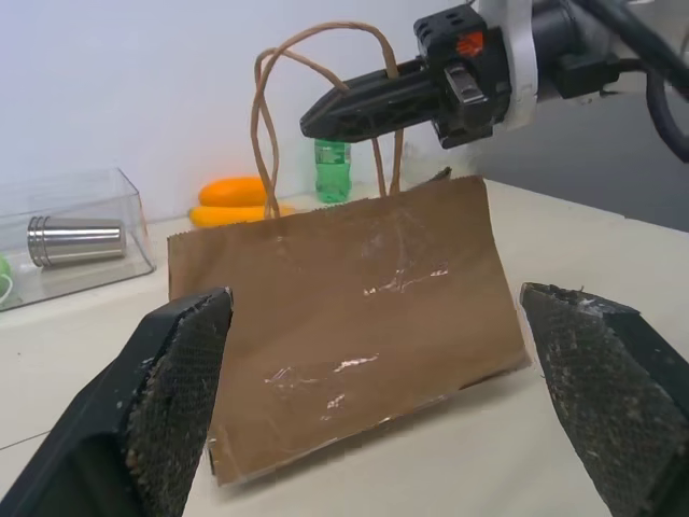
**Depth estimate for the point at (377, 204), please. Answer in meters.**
0.244 meters.

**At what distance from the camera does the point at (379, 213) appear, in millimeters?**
246 millimeters.

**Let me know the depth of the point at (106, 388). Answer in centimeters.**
6.2 centimeters.

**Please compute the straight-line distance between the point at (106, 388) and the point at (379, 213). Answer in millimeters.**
198 millimeters.

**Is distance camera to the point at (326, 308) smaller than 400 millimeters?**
Yes.

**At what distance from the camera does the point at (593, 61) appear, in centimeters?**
18.5 centimeters.

